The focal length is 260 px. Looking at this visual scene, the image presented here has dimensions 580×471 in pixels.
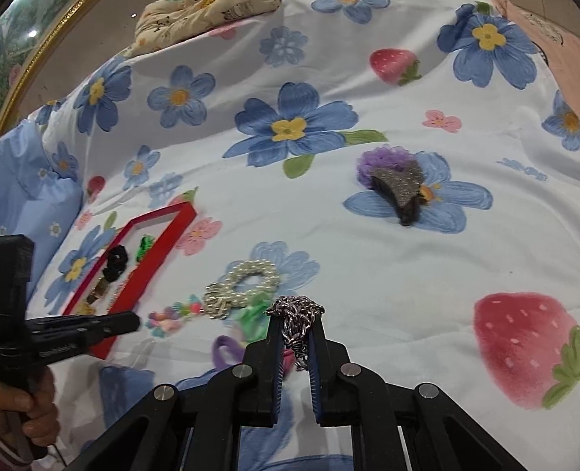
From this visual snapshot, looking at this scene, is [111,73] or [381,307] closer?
[381,307]

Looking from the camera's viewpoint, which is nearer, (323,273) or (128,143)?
(323,273)

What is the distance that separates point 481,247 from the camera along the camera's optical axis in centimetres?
19.3

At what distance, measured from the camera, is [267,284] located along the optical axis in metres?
0.241

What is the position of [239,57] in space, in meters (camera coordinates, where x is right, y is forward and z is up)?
(-0.118, 0.489, 0.422)

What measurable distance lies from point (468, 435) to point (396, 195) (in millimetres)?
239

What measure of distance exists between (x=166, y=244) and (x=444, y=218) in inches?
14.59

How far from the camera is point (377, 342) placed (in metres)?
0.167

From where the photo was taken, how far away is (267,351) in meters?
0.087

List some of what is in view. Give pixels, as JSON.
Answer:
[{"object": "pillow", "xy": [208, 1]}, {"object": "silver chain", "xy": [296, 308]}]

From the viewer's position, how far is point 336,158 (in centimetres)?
38.8

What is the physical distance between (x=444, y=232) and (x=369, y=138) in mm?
256

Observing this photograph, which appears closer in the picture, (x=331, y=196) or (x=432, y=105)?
(x=331, y=196)

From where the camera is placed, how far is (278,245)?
0.939ft

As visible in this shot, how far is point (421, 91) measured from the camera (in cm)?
43.1

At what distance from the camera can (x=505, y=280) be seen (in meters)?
0.161

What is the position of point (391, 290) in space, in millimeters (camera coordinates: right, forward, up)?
(84, 198, -45)

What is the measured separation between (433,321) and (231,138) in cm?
54.9
